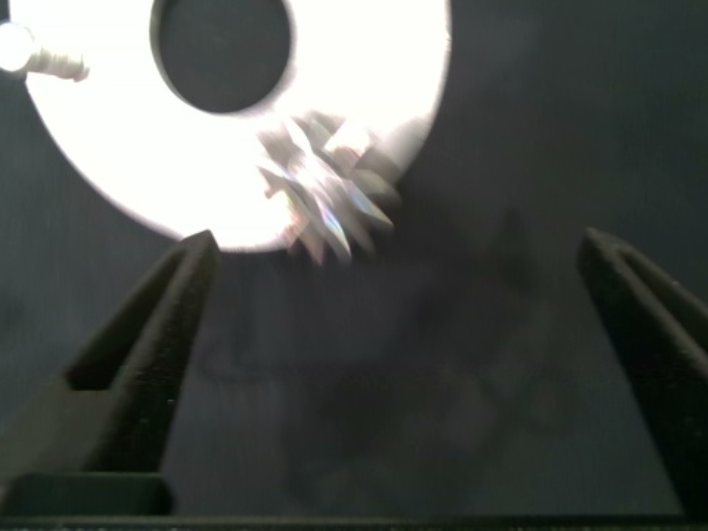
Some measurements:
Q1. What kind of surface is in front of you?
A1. It is a dark, nearly black, flat surface.

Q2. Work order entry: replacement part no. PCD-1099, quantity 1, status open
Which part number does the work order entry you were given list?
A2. PCD-1099

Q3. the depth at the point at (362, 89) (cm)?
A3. 15.7 cm.

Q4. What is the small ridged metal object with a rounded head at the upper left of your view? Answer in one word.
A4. Screw

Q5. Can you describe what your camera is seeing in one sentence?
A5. A bright, overexposed ring-shaped plate with a round hole, a screw-like piece and a shiny toothed piece on it sits on a dark surface, with dark gripper fingers at either side.

